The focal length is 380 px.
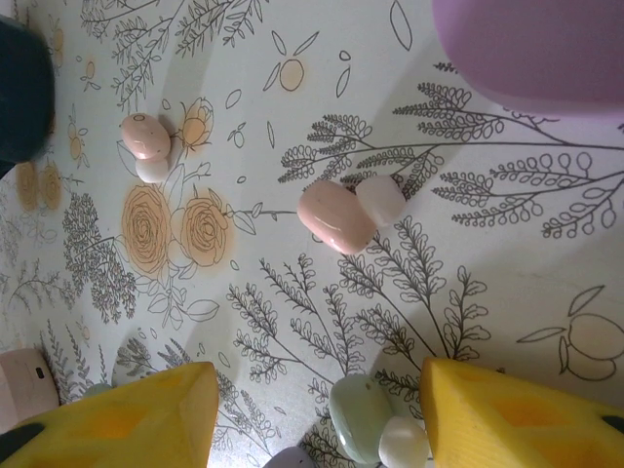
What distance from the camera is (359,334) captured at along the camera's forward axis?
105mm

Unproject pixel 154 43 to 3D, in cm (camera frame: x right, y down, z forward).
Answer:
(-6.5, -7.7, 15.3)

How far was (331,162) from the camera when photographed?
10.7cm

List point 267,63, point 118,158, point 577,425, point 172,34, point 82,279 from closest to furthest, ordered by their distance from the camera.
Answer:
point 577,425 < point 267,63 < point 172,34 < point 118,158 < point 82,279

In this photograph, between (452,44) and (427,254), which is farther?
(427,254)

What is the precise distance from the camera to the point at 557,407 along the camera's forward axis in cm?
6.7

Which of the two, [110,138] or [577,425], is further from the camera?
[110,138]

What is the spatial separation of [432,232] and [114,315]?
169mm

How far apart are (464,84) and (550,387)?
6.8 cm

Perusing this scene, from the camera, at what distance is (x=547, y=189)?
0.076 metres

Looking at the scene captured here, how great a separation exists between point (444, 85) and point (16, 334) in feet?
1.141

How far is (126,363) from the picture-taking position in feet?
0.616

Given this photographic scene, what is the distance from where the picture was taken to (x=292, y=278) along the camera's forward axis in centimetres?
11.9

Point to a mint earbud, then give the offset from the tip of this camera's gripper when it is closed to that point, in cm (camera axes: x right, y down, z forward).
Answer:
[358,408], offset (0.9, 0.7, -0.1)

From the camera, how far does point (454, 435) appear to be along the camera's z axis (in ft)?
0.241

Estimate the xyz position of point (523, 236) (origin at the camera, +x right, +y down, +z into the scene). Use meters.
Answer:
(0.044, 0.001, 0.080)

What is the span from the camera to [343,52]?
10.2cm

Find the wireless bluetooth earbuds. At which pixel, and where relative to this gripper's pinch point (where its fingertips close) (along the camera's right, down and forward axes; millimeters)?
[333,219], offset (3, -39, -2)
